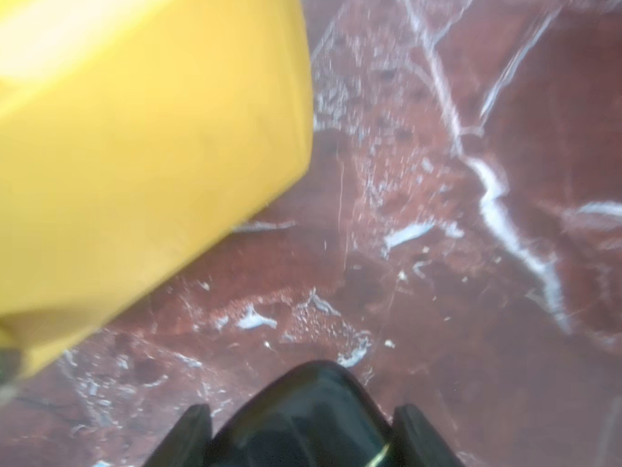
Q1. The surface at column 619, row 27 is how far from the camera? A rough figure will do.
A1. 0.25 meters

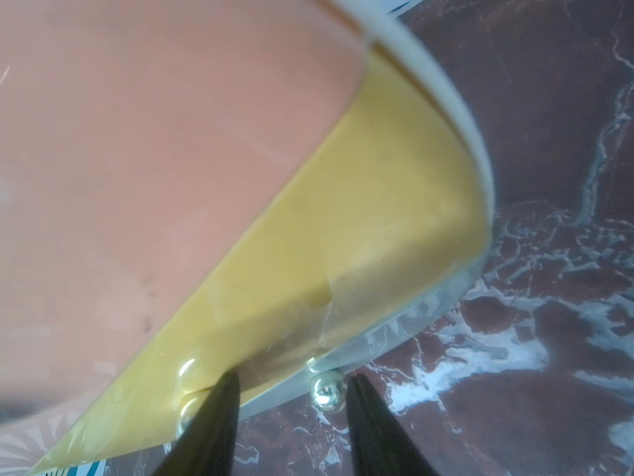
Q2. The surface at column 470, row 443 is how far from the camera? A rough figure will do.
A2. 0.16 meters

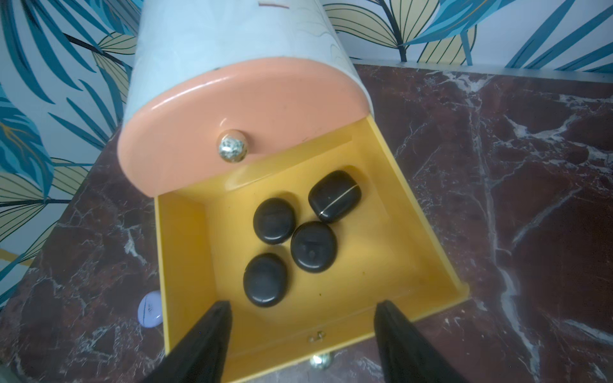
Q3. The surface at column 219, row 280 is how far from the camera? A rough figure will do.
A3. 0.24 meters

